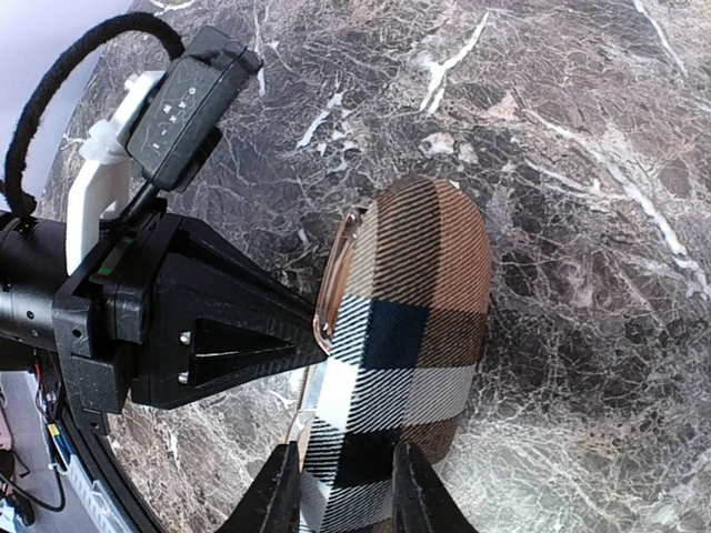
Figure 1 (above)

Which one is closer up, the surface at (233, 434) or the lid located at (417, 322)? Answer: The lid located at (417, 322) is nearer the lens.
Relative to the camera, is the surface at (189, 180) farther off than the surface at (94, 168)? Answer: Yes
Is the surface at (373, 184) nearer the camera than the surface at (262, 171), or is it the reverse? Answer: The surface at (373, 184).
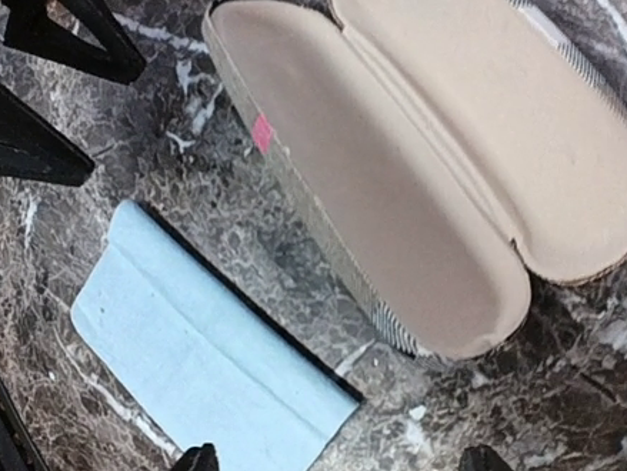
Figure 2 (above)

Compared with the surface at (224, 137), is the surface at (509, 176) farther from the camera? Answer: No
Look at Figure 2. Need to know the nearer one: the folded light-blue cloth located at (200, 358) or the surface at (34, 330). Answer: I'd say the folded light-blue cloth located at (200, 358).
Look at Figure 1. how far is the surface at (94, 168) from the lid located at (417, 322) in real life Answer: Somewhere around 10.6 cm.
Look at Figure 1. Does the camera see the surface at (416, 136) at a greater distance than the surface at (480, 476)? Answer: Yes
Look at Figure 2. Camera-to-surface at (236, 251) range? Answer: Looks like 19.9 cm.
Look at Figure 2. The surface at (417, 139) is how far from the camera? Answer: Around 17.0 cm.
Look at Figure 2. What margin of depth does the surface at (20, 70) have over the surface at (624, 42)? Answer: It's 12.3 cm farther away.
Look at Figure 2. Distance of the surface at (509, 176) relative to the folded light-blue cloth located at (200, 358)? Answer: I'd say 13.9 cm.
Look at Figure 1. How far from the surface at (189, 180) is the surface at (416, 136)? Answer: It comes to 10.8 cm.
